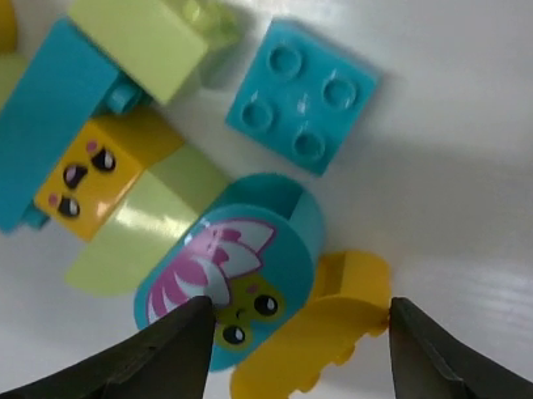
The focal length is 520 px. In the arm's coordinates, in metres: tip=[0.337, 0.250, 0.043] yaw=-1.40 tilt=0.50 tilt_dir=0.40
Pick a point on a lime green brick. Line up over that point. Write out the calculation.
Lime green brick: at (138, 7)
Where the gripper would land: (299, 308)
Error right in the picture ≈ -0.036 m
Error up in the picture ≈ 0.080 m
Picture right, in the arm's axes = (cos(yaw), sin(yaw)) = (cos(-1.40), sin(-1.40)) = (0.170, -0.985)
Picture up, in the arm's axes = (-sin(yaw), cos(yaw)) = (0.985, 0.170)
Move = error right · picture right + error up · picture up = -0.036 · (0.170, -0.985) + 0.080 · (0.985, 0.170) = (0.073, 0.049) m
Goal = tip + move = (0.337, 0.250) + (0.073, 0.049) = (0.410, 0.299) m
Length of the move = √(0.073² + 0.049²) = 0.088 m
Already lined up (within 0.02 m)? 0.088 ≥ 0.02, so no
